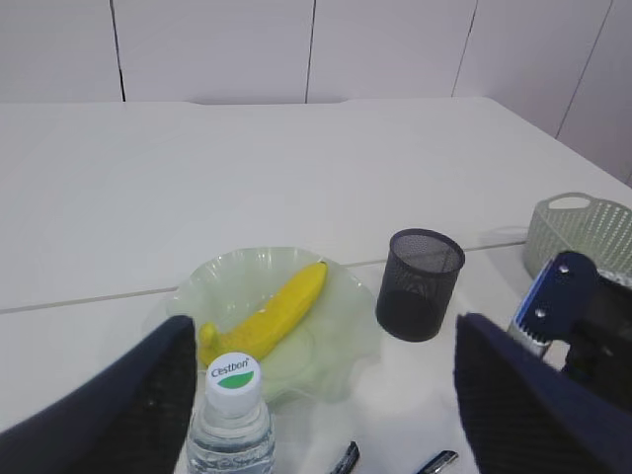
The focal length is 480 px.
> The gripper needs to line up with the black pen holder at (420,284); what side-to-side move does that take?
A: 4.1 in to the left
B: 4.1 in to the right
B
> The yellow banana: nearer than 7 in to the end effector's fingertips?
A: Yes
B: No
B
> Looking down from my wrist, is the green plate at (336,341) off to my left?
A: No
B: Yes
A
> What's the range from the camera to the black pen holder?
A: 6.0 in
B: 20.2 in
C: 11.0 in
B
> How far in the gripper's pointing direction does the green plate lie beyond the fingertips?
A: 13.9 in
B: 24.9 in
A
